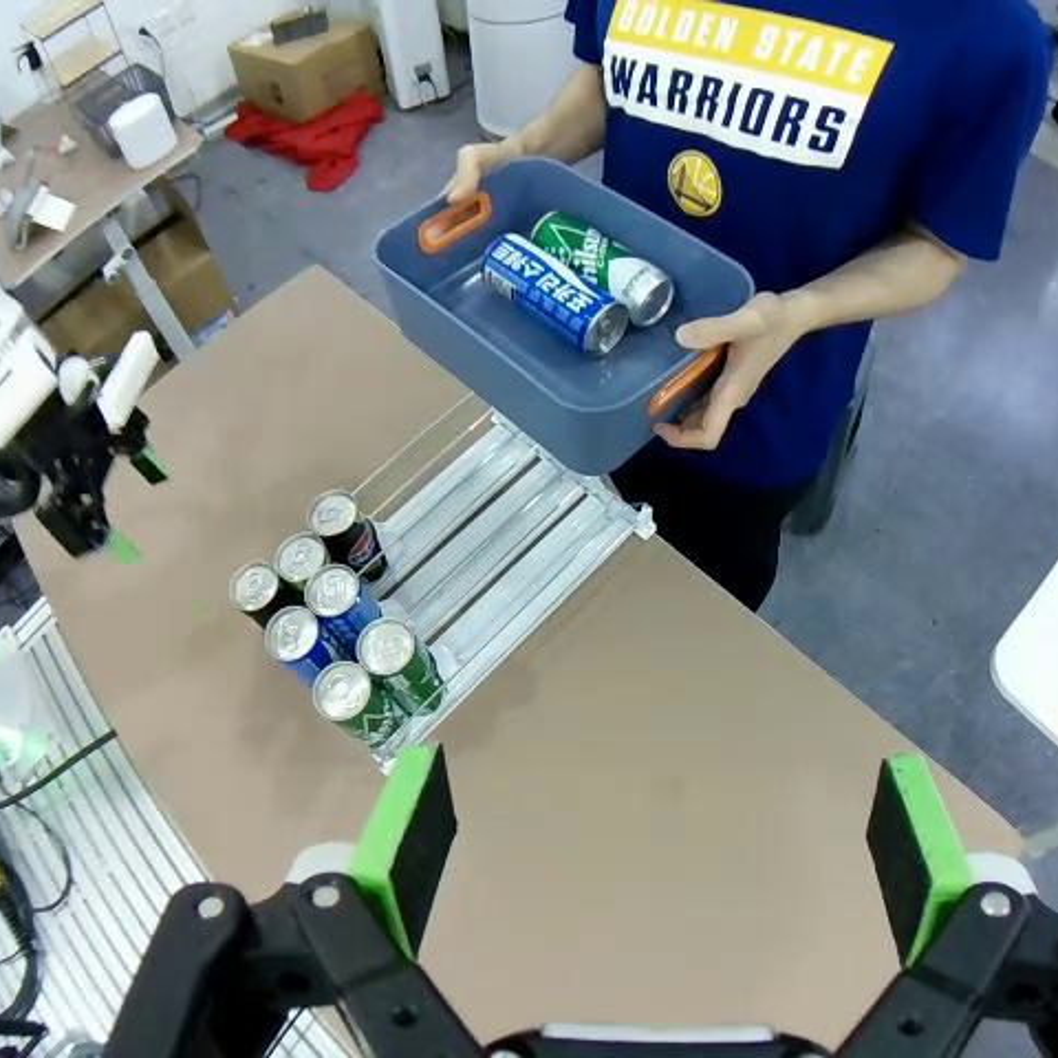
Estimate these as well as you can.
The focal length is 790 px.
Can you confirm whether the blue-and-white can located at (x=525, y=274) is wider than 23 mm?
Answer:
yes
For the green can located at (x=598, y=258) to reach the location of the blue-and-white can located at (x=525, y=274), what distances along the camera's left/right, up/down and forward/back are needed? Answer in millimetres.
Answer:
left by 60 mm, down by 17 mm and back by 13 mm
